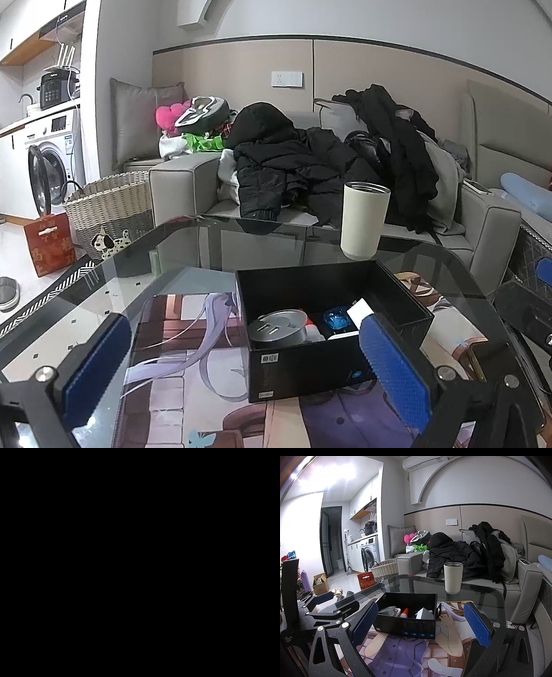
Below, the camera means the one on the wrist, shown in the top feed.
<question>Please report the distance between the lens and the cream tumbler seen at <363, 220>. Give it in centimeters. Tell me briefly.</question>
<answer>It's 44.7 cm away.</answer>
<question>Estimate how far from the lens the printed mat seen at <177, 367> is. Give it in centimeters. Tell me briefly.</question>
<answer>Looks like 23.2 cm.</answer>
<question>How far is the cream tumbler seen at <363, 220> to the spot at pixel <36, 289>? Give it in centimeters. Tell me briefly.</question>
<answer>I'd say 143.1 cm.</answer>
